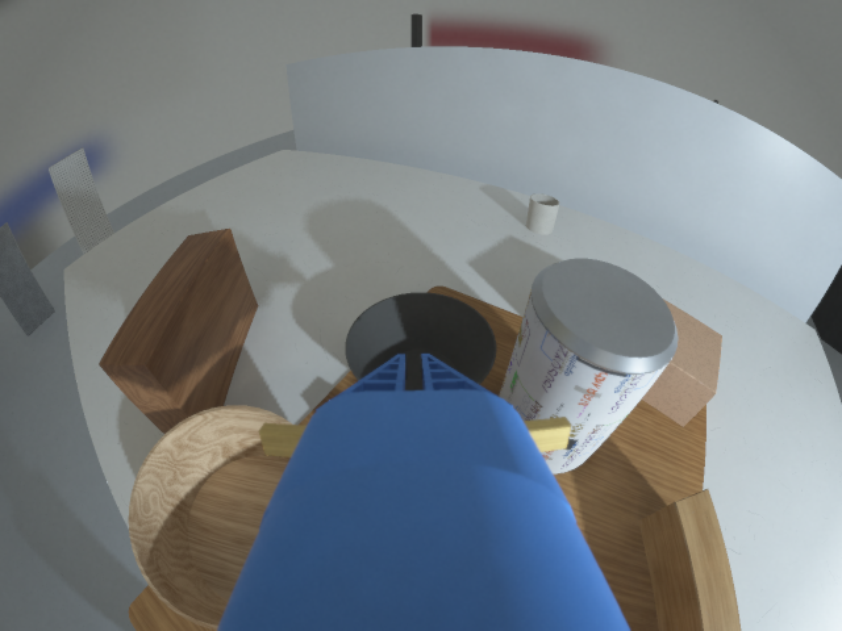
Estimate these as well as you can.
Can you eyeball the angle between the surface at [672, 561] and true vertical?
0 degrees.
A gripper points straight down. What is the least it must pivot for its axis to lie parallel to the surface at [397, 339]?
31 degrees.
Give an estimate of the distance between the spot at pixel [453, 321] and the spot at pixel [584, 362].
13.4cm.
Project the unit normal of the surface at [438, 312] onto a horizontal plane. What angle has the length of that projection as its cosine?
25 degrees.
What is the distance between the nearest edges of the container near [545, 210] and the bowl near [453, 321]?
21.8cm.
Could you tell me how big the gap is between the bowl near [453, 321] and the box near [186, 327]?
10.2cm.
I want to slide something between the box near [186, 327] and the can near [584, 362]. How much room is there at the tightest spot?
19.2cm.
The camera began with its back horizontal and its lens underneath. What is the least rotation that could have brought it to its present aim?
47 degrees.
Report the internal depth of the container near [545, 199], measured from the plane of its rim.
3.9cm.
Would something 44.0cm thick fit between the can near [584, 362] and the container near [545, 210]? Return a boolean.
False
